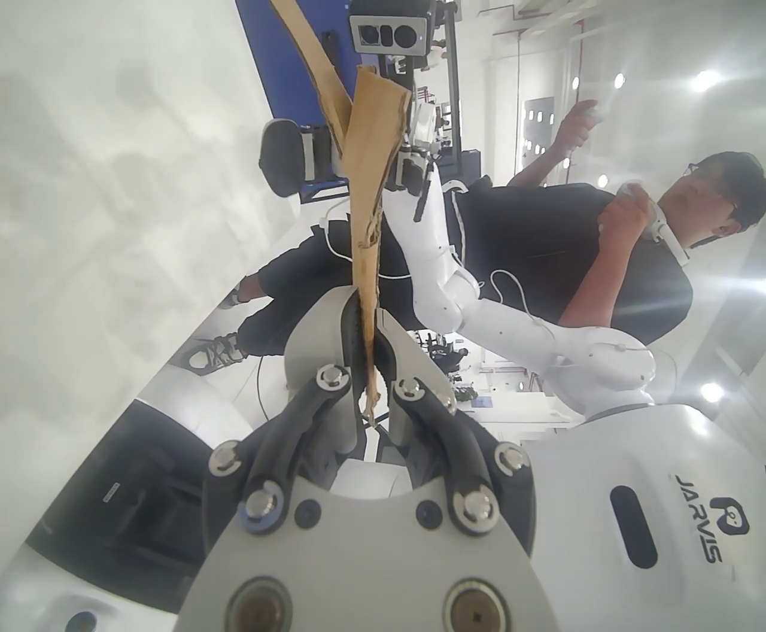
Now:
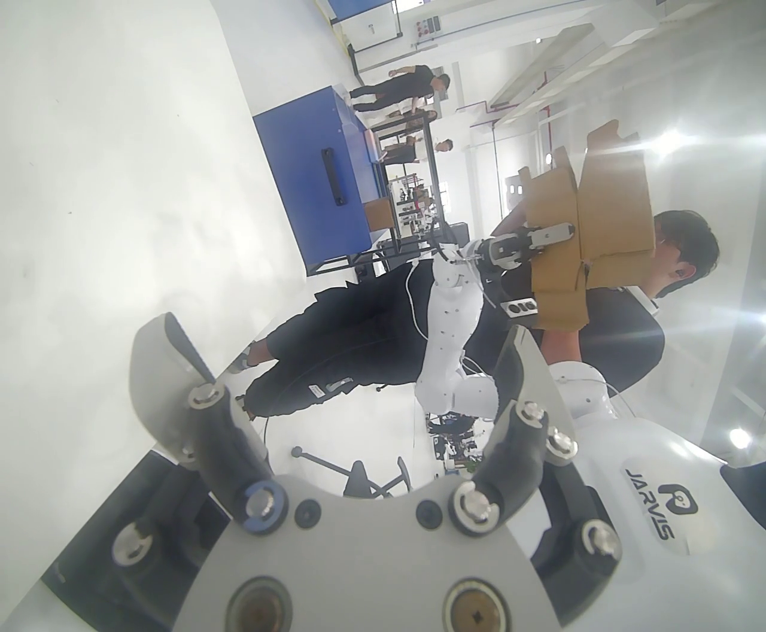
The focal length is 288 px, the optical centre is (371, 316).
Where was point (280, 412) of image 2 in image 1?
[275, 352]
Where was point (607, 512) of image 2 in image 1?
[648, 524]
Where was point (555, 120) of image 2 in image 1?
[588, 38]
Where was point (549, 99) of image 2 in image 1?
[584, 12]
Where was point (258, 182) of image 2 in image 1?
[235, 73]
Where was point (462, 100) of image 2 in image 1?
[486, 2]
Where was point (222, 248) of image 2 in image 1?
[184, 166]
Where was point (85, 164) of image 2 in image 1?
out of view
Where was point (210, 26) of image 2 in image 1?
out of view
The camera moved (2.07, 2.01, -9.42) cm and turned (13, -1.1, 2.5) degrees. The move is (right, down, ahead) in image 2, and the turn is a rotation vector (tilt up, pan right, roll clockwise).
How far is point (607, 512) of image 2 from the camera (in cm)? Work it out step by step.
In image 1: (648, 524)
Lens distortion: too large to triangulate
Depth by eye ≈ 27.3 cm
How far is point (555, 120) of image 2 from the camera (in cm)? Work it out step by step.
In image 1: (588, 38)
Lens distortion: too large to triangulate
Depth by eye ≈ 558.8 cm
